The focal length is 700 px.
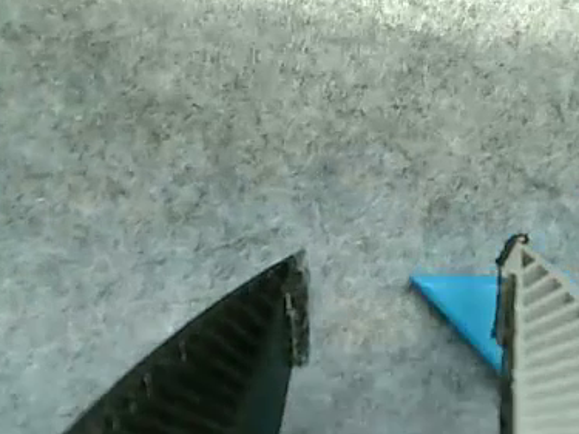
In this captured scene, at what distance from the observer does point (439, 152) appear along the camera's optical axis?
0.500 feet

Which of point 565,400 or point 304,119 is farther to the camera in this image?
point 304,119

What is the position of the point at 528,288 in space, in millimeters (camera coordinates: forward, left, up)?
(114, -40, -12)

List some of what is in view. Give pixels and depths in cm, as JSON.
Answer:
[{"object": "flat bright-blue triangle", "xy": [463, 301], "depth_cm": 14.8}]

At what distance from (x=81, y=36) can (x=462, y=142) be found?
0.088 metres

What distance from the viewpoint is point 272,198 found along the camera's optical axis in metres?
0.156

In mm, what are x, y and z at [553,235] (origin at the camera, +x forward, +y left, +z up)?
(151, -58, -4)

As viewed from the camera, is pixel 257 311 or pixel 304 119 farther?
pixel 304 119

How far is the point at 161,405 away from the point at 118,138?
0.080 meters

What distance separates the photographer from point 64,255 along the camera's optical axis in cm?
16.2

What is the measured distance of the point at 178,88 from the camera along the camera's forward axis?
156mm

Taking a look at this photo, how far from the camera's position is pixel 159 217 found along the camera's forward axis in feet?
0.522

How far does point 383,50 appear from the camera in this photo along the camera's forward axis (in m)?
0.152

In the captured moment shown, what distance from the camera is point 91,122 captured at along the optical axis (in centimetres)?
15.9

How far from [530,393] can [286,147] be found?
0.269ft

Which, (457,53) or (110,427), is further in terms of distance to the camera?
(457,53)

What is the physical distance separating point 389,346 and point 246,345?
56 millimetres

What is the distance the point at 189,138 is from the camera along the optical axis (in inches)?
6.18
